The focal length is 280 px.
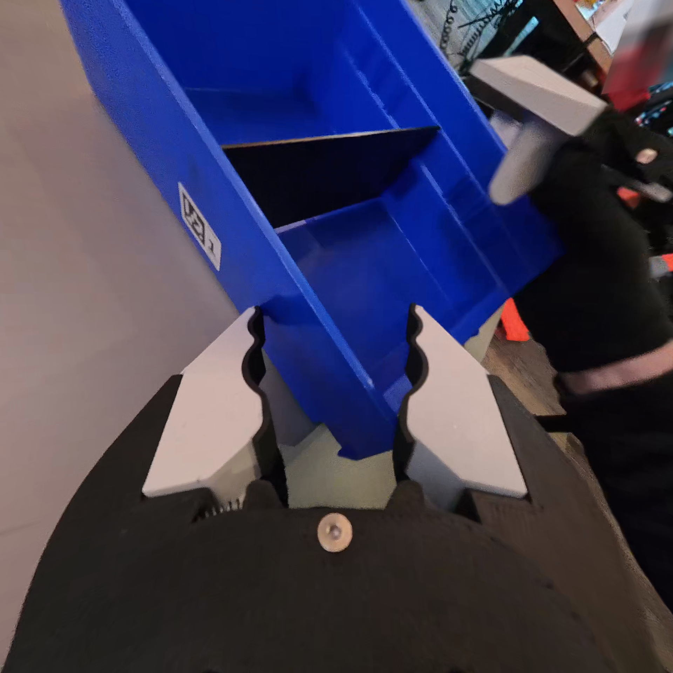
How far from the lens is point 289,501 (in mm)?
166

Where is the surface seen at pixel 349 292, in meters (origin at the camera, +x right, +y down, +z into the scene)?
(0.011, -0.035, 0.229)

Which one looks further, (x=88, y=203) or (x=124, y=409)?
(x=88, y=203)

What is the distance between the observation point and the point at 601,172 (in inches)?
6.52

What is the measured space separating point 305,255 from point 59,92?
0.591 ft

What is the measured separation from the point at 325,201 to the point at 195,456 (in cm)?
20.3

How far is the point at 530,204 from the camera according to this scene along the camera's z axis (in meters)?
0.203

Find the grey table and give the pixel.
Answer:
(73, 291)

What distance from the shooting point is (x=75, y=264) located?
0.154m

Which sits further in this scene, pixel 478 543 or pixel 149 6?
pixel 149 6

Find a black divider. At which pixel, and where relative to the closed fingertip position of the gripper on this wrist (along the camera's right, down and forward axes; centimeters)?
(327, 174), offset (-0.6, -9.0, 3.3)

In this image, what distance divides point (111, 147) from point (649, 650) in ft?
0.949

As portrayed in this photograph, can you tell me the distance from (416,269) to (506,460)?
23.2 centimetres

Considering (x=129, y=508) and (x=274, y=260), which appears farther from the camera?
(x=274, y=260)

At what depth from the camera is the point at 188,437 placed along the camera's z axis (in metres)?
0.070

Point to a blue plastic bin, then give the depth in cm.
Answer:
(291,91), 26.9 cm

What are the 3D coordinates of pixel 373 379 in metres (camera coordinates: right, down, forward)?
(0.028, 0.032, 0.214)

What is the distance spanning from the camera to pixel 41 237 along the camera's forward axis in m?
0.150

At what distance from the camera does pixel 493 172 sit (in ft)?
0.700

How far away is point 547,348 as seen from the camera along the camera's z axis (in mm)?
245
